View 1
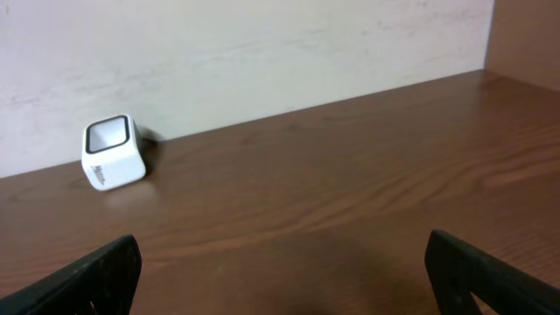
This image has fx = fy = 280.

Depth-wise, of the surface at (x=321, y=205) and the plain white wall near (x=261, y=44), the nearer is the surface at (x=321, y=205).
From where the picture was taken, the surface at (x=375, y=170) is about 15 inches away.
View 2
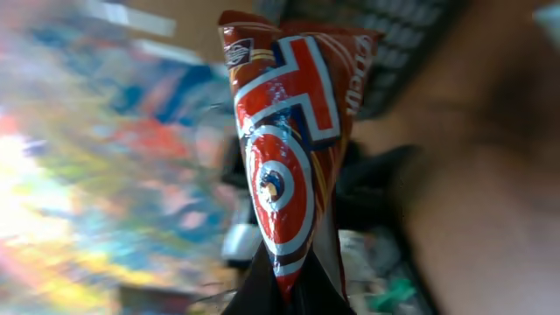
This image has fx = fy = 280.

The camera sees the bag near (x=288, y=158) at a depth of 3 inches.
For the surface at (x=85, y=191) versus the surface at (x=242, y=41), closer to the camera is the surface at (x=242, y=41).
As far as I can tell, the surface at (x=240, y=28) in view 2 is 3 inches from the camera.
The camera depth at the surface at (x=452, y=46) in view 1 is 22 inches.
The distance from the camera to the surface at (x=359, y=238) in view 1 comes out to 11 inches.
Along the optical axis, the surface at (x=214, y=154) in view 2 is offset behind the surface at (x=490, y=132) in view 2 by 29 inches.
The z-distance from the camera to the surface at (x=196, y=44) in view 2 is 33 inches.
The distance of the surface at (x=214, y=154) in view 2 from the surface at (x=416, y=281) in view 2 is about 33 inches.
